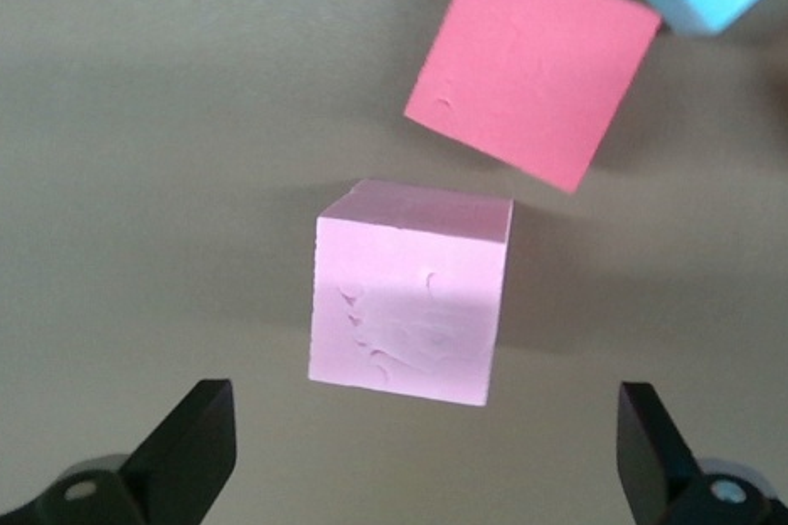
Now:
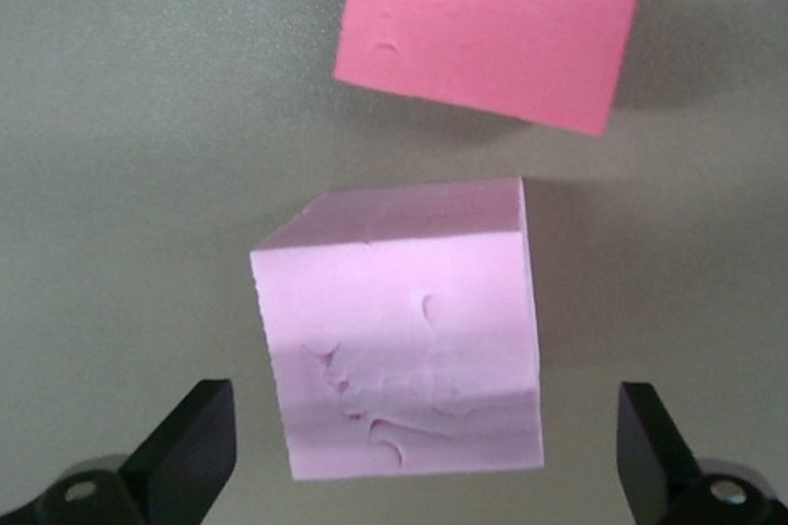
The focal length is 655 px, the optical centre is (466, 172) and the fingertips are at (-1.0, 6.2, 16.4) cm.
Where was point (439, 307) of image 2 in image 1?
[438, 282]
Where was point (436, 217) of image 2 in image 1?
[448, 220]
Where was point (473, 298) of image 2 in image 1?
[463, 281]
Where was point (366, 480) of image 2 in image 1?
[359, 389]
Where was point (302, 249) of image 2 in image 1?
[353, 222]
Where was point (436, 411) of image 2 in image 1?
[419, 352]
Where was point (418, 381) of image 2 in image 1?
[411, 329]
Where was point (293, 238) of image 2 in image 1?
[346, 212]
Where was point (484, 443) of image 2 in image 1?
[446, 381]
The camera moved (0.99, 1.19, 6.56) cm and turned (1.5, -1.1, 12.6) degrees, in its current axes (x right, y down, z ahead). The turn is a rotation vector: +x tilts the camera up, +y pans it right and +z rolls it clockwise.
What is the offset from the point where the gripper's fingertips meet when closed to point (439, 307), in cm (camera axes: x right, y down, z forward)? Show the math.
Same point in image 1: (438, 282)
Lens distortion: small
With the camera's turn undone = (438, 282) rotated by (-1.5, 1.1, -12.6) degrees = (477, 302)
Shift in x = 477 − 439 = 38 px
Pixels from centre = 477 − 466 = 11 px
Depth = (focal length × move right − pixels from centre × move ahead) ÷ shift = (655 × 0.99 − 11 × 6.56) ÷ 38 = (648.45 − 72.16) ÷ 38 = 576.29 ÷ 38 = 15.2 cm
Right of the camera = (x − centre x) × depth ÷ focal length = (439 − 466) × 15.2 ÷ 655 = -0.6 cm
Down from the camera = (y − centre y) × depth ÷ focal length = (307 − 172) × 15.2 ÷ 655 = 3.1 cm
Offset = (right, down, depth) − fingertips = (-0.6, 3.1, 15.2) − (-1.0, 6.2, 16.4) = (0.4, -3.1, -1.2) cm
Would the fingertips close on that exact spot? no
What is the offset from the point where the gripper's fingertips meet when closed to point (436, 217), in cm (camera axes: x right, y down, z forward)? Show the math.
Same point in image 1: (448, 220)
Lens distortion: small
With the camera's turn undone = (448, 220) rotated by (-1.5, 1.1, -12.6) degrees = (473, 239)
Shift in x = 473 − 436 = 37 px
Pixels from centre = 473 − 466 = 7 px
Depth = (focal length × move right − pixels from centre × move ahead) ÷ shift = (655 × 0.99 − 7 × 6.56) ÷ 37 = (648.45 − 45.92) ÷ 37 = 602.53 ÷ 37 = 16.3 cm
Right of the camera = (x − centre x) × depth ÷ focal length = (436 − 466) × 16.3 ÷ 655 = -0.7 cm
Down from the camera = (y − centre y) × depth ÷ focal length = (217 − 172) × 16.3 ÷ 655 = 1.1 cm
Offset = (right, down, depth) − fingertips = (-0.7, 1.1, 16.3) − (-1.0, 6.2, 16.4) = (0.3, -5.1, -0.1) cm
Would the fingertips close on that exact spot? no
